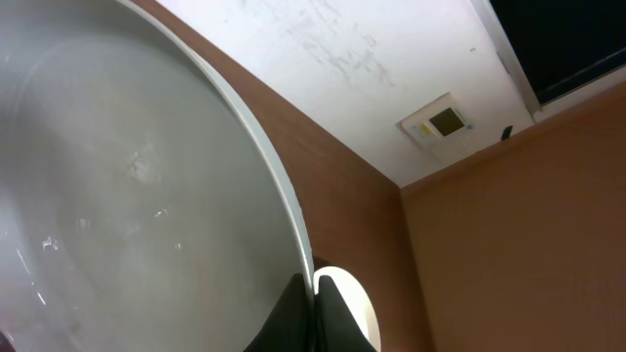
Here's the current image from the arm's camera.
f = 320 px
Can you tell how far the surface at (388,220) is from the camera (centimeters)? Answer: Approx. 77.0 centimetres.
Where in the image do you see the small pale wall panel, and how far from the camera (in centimeters)? Answer: (437,124), 73.1 centimetres
What's the camera depth reading for the surface at (160,229) (centimeters)? Answer: Approx. 13.3 centimetres.
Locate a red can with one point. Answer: Can't see any red can.
